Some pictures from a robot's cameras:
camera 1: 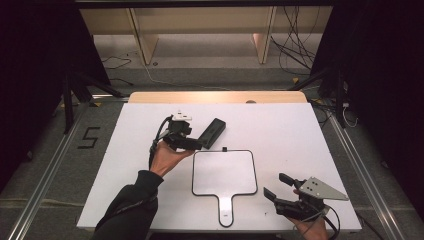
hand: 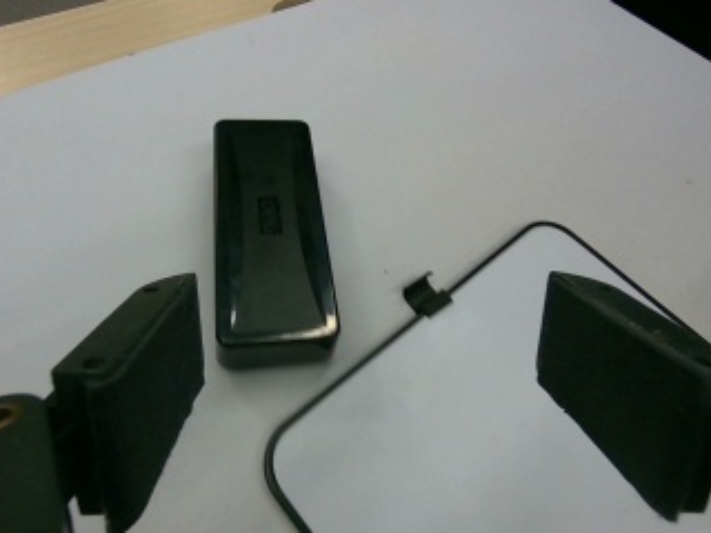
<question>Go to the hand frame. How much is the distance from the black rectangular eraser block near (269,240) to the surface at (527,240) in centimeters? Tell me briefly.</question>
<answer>Roughly 14.3 cm in a straight line.</answer>
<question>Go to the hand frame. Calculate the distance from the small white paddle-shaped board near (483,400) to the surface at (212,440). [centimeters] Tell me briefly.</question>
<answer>Looks like 11.6 cm.</answer>
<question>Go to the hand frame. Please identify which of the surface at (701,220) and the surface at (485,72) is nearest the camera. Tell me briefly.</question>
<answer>Looks like the surface at (701,220).</answer>
